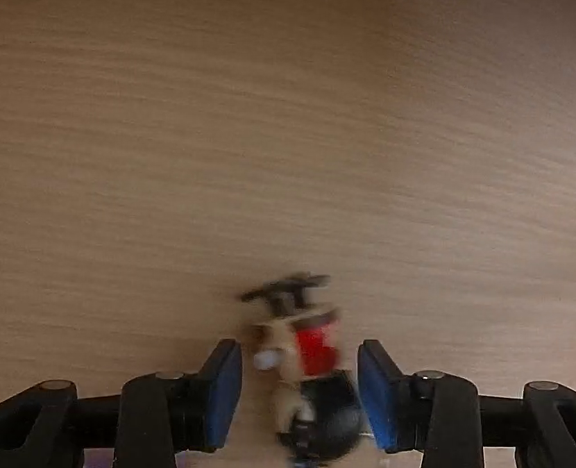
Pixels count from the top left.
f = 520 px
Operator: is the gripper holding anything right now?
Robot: no, nothing is gripped, though a small blurry object sits in view between its fingers.
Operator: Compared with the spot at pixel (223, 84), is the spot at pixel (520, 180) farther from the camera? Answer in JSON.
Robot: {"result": true}
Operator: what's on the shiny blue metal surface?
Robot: the surface is actually tan with a wood-like grain, and a small red, black and whitish object is on it.
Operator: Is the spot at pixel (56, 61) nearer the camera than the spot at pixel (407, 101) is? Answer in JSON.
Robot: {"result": true}
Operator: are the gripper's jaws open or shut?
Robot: the jaws are open, with a gap between them.
